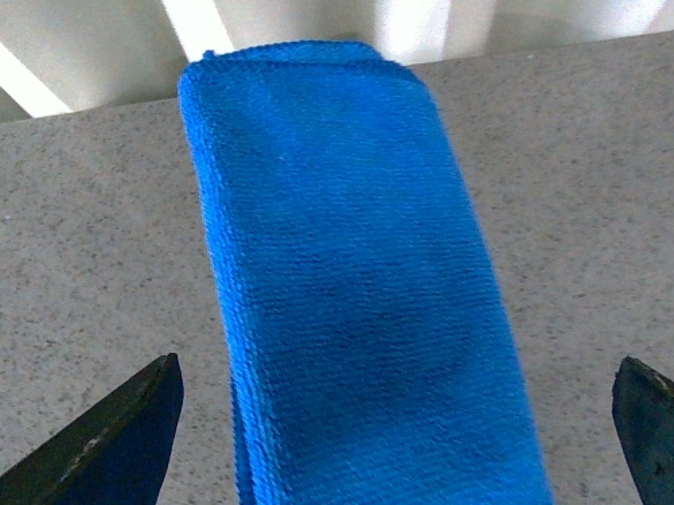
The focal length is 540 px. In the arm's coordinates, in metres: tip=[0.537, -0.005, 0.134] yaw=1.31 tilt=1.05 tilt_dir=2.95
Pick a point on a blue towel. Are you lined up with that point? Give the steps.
Blue towel: at (388, 449)
Where the gripper would land if lowered vertically: (394, 439)
Error right in the picture ≈ -0.001 m
Error up in the picture ≈ -0.002 m
Picture right, in the arm's axes = (cos(yaw), sin(yaw)) = (cos(1.31), sin(1.31)) = (0.258, 0.966)
Picture up, in the arm's axes = (-sin(yaw), cos(yaw)) = (-0.966, 0.258)
Move = error right * picture right + error up * picture up = -0.001 * (0.258, 0.966) + (-0.002) * (-0.966, 0.258) = (0.002, -0.001) m
Target = tip + move = (0.537, -0.005) + (0.002, -0.001) = (0.539, -0.006) m
Length of the move = sqrt(0.002^2 + (-0.001)^2) = 0.002 m
Lined up (within 0.02 m)? 0.002 < 0.02, so yes
